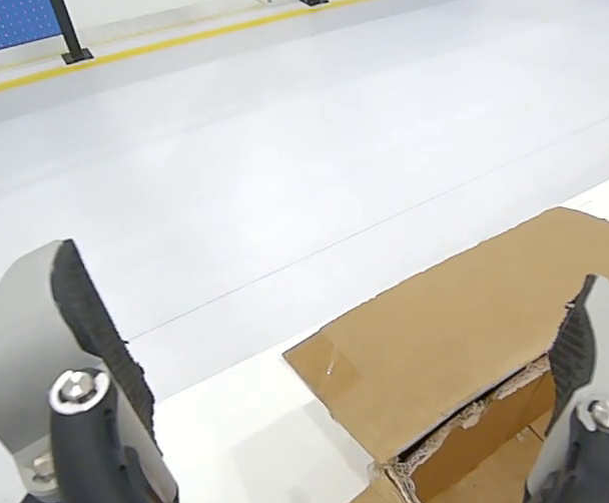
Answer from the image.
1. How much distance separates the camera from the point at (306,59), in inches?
95.0in.
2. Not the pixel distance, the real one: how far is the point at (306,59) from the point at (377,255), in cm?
136.0cm.
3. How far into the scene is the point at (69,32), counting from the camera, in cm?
235.9cm.
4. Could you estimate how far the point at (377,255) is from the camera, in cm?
148.9cm.
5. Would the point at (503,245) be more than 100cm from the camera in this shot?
No.
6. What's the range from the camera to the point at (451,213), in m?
1.613m.
